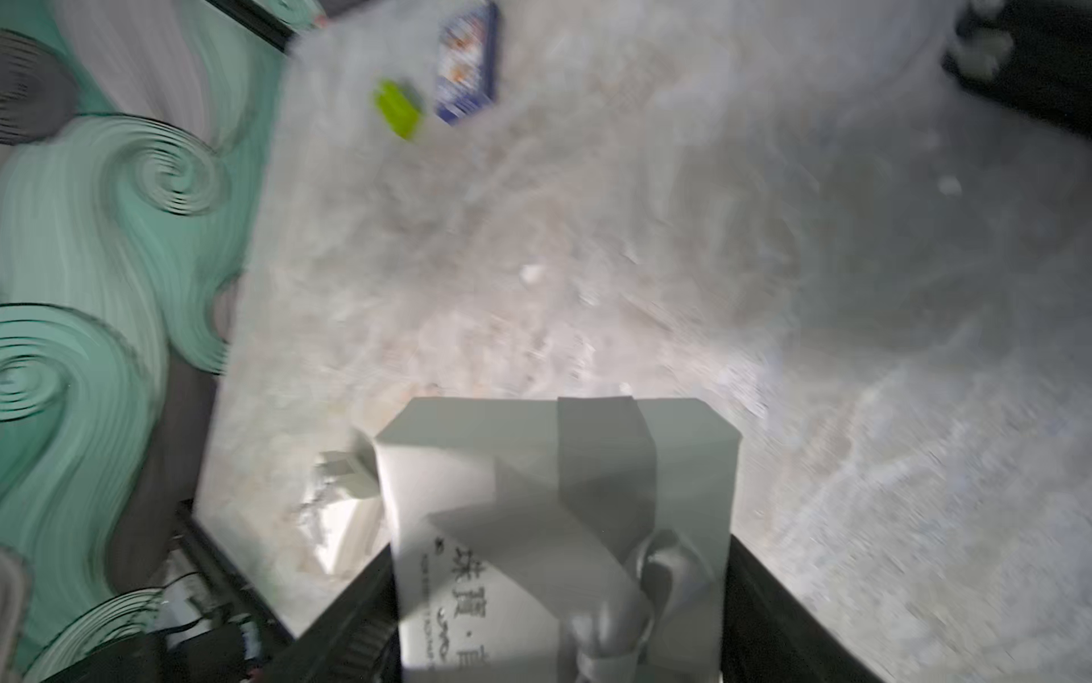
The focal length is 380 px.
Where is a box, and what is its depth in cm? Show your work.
Position in the image: (506, 570)
Endpoints: (391, 541), (729, 539)
Apparent size = sqrt((729 - 391)**2 + (541 - 539)**2) = 338 px
Actual size ~ 6.8 cm
Depth = focal length * actual size / apparent size = 380 * 6.8 / 338 = 7.6 cm
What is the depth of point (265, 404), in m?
0.52
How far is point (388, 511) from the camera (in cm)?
7.6
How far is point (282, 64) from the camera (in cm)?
66.1
